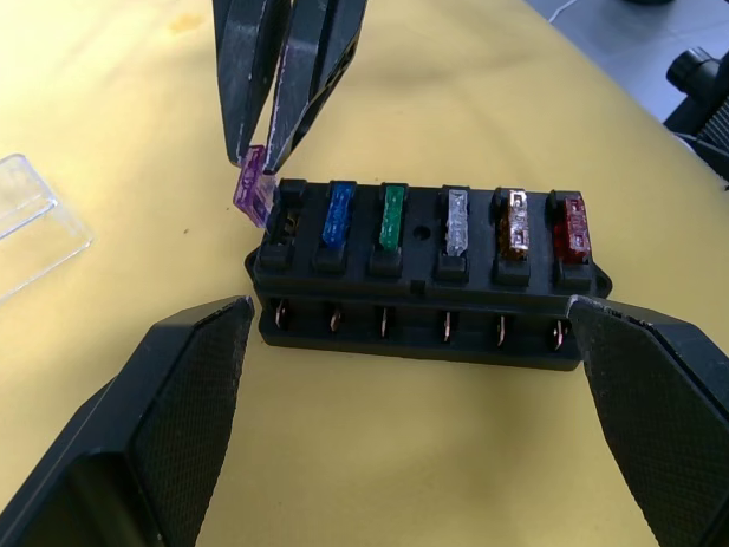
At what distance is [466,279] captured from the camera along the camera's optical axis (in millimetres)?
118

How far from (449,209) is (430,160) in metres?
0.064

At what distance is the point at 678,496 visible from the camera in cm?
6.5

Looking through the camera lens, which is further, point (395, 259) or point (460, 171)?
point (460, 171)

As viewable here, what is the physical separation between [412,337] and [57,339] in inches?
4.53

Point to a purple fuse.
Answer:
(252, 183)

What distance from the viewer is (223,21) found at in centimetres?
11.2

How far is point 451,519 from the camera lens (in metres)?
0.111

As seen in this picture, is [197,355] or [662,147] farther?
[662,147]

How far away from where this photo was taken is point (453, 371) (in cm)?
13.5

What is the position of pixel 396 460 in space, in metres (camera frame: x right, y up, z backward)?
(0.008, -0.049, -0.121)

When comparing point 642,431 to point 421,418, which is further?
point 421,418

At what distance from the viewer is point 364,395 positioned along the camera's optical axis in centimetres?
13.3

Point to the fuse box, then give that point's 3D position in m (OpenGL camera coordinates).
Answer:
(421, 277), at (0.015, -0.001, -0.121)

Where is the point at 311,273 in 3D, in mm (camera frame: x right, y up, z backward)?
(-14, 0, -124)

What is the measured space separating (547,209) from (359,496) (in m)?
0.091

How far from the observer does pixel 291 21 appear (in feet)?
0.365

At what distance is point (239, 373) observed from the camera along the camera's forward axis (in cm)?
9.4

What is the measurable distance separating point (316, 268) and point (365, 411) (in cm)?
4.2
